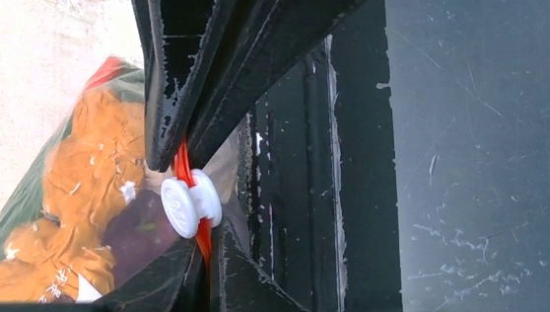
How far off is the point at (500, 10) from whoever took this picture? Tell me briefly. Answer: I'd estimate 38.4 centimetres.
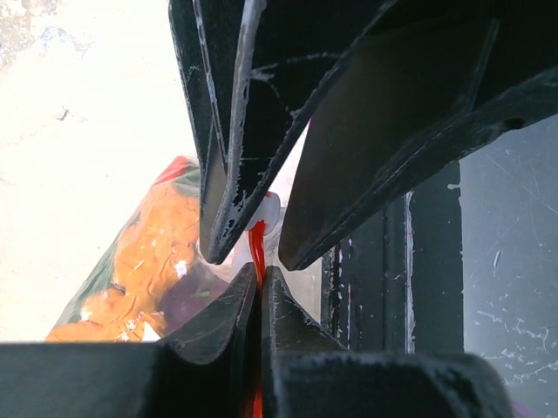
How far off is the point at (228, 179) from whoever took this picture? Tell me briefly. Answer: I'd estimate 9.3 centimetres.
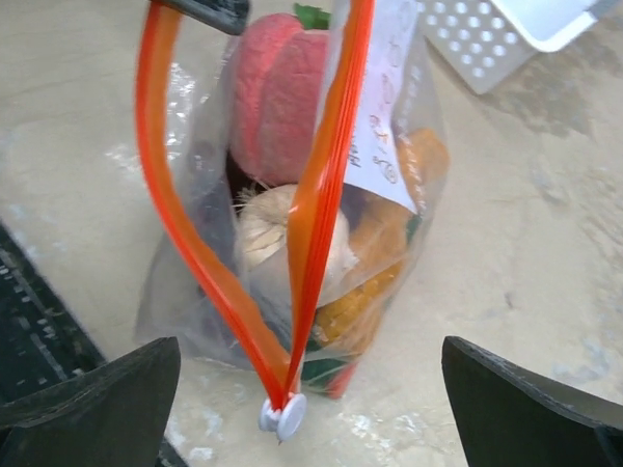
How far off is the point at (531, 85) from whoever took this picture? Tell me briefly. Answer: I'd estimate 41.2 centimetres.
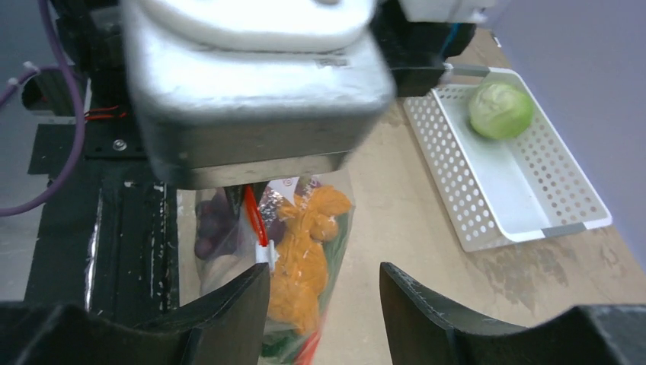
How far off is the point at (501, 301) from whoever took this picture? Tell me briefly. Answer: I'd estimate 43.5 centimetres.
